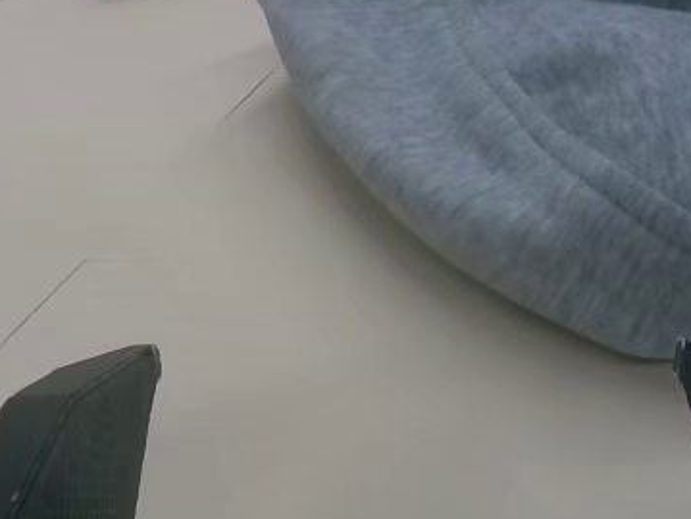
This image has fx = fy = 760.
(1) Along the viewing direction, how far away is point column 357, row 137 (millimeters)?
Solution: 218 mm
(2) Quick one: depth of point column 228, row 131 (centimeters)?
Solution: 29.8 cm
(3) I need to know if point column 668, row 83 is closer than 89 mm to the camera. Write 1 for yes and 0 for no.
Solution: 0
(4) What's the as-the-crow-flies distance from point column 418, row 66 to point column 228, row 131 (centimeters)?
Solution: 9.6 cm
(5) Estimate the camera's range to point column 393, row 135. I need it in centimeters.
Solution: 21.1 cm
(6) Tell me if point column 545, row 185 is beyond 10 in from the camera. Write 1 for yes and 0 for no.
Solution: 0
